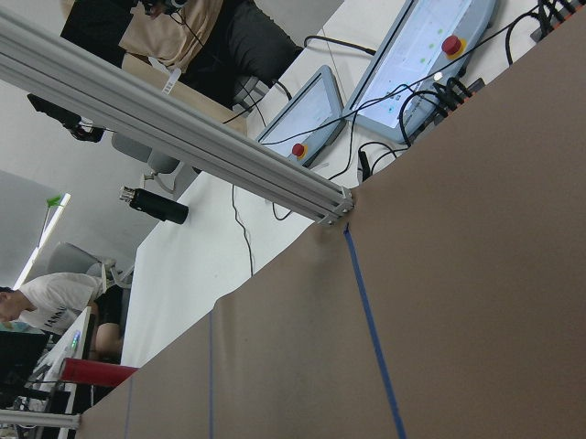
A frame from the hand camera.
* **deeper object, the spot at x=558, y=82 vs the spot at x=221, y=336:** The spot at x=221, y=336
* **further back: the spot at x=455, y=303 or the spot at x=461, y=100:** The spot at x=461, y=100
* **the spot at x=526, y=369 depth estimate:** 38.5 cm
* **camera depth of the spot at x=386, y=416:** 47.9 cm
